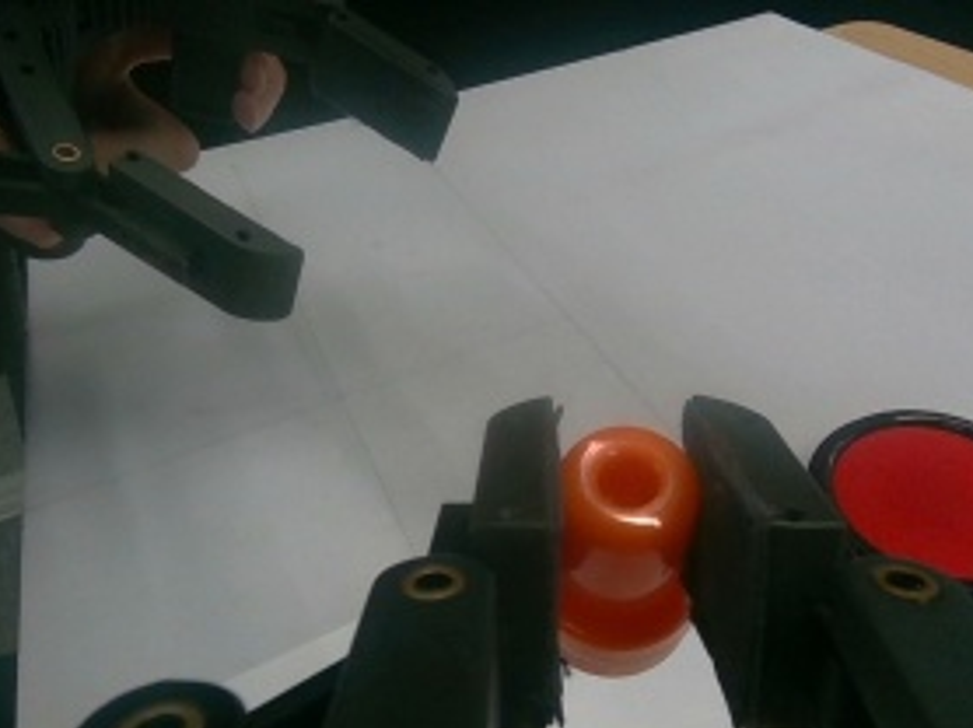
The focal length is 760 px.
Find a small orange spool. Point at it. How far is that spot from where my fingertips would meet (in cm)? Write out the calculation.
Where the fingertips would meet: at (615, 463), depth ≈ 11.2 cm
Small orange spool: at (631, 488), depth ≈ 9.5 cm
Forward = object depth - fingertip depth = 9.5 - 11.2 = -1.7 cm
Right of the fingertips ≈ 0.1 cm
Down from the fingertips ≈ 0.2 cm
Straight-line distance = sqrt(forward^2 + right^2 + down^2) = sqrt((-1.7)^2 + 0.1^2 + 0.2^2) = 1.7 cm
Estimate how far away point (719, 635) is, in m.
0.084
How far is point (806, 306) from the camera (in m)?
0.297
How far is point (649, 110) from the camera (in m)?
0.437
